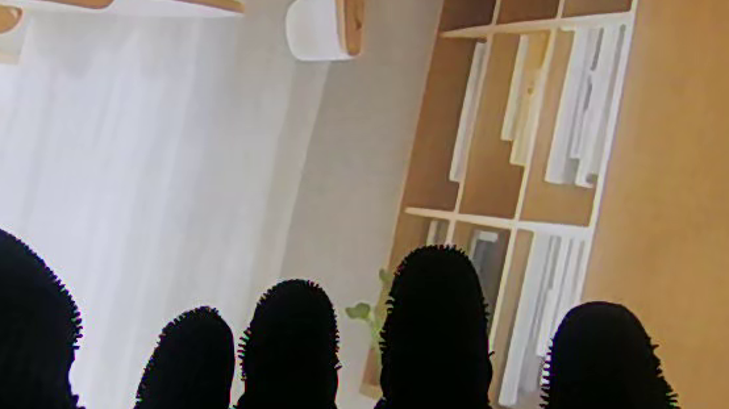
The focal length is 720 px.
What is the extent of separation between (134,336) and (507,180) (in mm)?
258

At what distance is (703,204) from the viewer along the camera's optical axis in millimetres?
436

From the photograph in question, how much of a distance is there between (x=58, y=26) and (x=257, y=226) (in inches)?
8.18

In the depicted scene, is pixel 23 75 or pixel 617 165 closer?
pixel 617 165

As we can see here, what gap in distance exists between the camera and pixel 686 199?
43.7cm

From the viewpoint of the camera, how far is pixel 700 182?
1.437ft

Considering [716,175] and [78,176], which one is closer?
[716,175]

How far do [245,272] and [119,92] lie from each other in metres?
0.155

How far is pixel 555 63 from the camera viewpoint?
0.456 meters

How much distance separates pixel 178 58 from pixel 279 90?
0.075m

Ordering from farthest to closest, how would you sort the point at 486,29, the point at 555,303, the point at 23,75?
the point at 23,75 > the point at 486,29 > the point at 555,303

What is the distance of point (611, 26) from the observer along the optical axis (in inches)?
17.97

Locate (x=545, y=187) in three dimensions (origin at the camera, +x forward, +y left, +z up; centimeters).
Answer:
(44.5, -10.4, 0.9)

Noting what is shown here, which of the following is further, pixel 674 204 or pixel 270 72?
pixel 270 72

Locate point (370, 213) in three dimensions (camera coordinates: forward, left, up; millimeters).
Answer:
(453, -2, -6)

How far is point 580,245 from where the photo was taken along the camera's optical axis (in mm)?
438

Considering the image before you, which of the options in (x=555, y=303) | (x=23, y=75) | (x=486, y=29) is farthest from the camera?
(x=23, y=75)

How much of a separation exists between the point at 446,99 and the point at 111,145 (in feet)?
0.738

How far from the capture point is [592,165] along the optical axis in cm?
44.4

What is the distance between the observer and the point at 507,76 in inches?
18.00

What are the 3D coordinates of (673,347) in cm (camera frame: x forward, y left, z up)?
(43.0, -17.3, -8.2)

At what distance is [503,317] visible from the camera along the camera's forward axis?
43.7 centimetres

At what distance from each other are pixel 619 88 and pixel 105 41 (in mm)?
333
